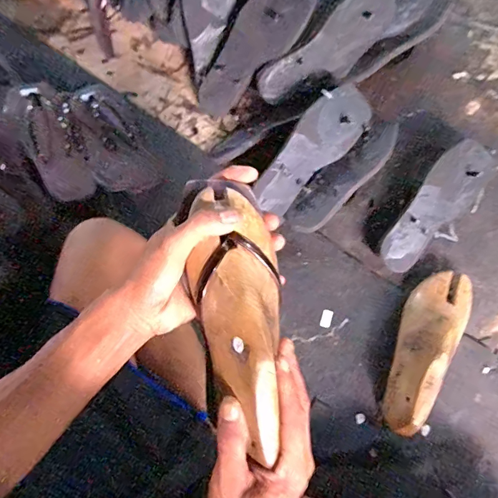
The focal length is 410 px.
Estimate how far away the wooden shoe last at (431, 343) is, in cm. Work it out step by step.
Endpoints: (452, 271), (390, 430)
Physical span ≈ 22.6 cm
Span in pixels = √((452 - 390)² + (430 - 271)²) = 171 px
Depth = focal length × physical span / span in pixels = 410 × 22.6 / 171 = 54.2 cm
